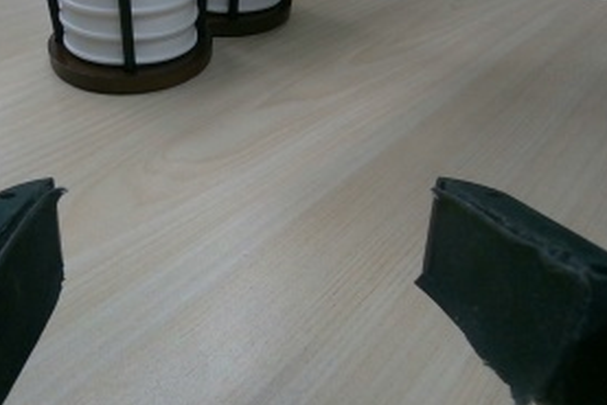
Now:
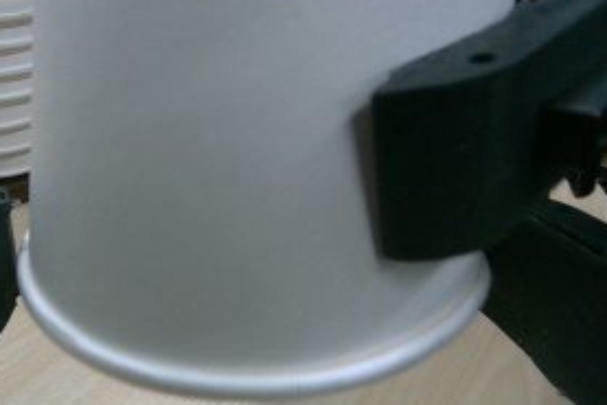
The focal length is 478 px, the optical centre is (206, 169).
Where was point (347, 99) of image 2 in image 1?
out of view
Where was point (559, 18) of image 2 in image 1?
moved
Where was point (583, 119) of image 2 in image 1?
moved
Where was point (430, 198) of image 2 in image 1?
out of view
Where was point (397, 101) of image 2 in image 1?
out of view
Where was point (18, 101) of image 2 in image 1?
out of view
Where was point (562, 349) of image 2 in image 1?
on the gripper
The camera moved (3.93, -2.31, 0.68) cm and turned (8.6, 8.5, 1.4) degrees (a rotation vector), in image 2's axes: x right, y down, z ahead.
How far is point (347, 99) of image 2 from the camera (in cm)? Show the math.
Match in image 1: out of view, so can't triangulate
Depth by eye: about 4.9 cm
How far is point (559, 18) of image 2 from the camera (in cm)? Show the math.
Match in image 1: it moved, so can't triangulate
Depth by eye: about 5.0 cm
